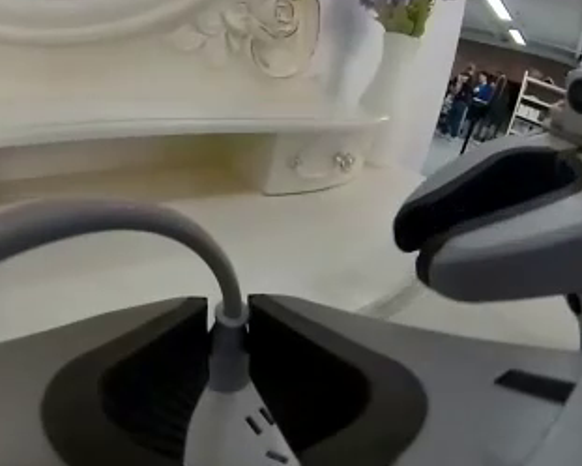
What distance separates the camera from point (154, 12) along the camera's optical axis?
18.6 centimetres

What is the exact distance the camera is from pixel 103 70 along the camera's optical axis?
0.644ft

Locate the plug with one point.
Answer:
[236, 416]

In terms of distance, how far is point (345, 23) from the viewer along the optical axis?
1.281 ft

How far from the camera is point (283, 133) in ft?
0.850

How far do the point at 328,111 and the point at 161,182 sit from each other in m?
0.199

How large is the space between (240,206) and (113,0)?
9.12 inches

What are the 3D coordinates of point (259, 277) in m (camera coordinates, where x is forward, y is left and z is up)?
(0.215, 0.023, -0.034)

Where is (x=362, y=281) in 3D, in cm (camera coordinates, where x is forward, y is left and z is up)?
(23.8, -5.7, -4.0)

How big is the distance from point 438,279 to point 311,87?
363mm

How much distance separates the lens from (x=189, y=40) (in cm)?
23.6

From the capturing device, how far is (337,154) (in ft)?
1.021

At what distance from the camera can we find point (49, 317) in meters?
0.131

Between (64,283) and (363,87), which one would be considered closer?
(64,283)

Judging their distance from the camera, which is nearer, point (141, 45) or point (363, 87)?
point (141, 45)

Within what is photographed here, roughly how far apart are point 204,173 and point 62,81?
0.587 feet

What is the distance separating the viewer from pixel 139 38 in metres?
0.200

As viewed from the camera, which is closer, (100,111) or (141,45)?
(100,111)
